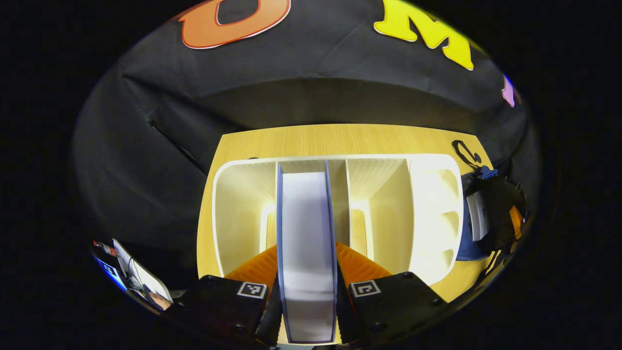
The estimated depth of pixel (400, 140) from the camera is 43 cm.
Between pixel (215, 143) and pixel (238, 125), the one that comes first in depth is pixel (238, 125).
Relative to the camera, pixel (320, 193) sits at a depth of 14 cm.
Taking depth into account, pixel (320, 193) and pixel (401, 73) are 40 cm apart.
Pixel (215, 224) is at a depth of 17 cm.
The camera sees pixel (347, 294) at a depth of 6 cm.
